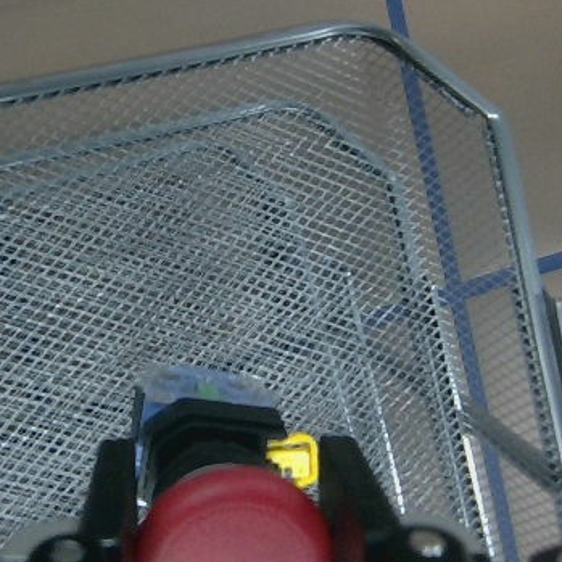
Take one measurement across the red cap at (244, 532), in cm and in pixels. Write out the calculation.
Actual size: about 3.3 cm
Endpoints: (139, 532), (327, 532)
Size in pixels = 327 - 139 = 188 px
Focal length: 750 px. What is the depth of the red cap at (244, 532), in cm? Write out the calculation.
Distance = focal length * actual size / size in pixels = 750 * 3.3 / 188 = 13.2 cm
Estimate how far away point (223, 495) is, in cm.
12.9
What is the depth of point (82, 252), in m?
0.361
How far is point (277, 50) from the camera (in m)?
0.228
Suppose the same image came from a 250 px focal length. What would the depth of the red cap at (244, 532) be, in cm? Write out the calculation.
Distance = focal length * actual size / size in pixels = 250 * 3.3 / 188 = 4.4 cm
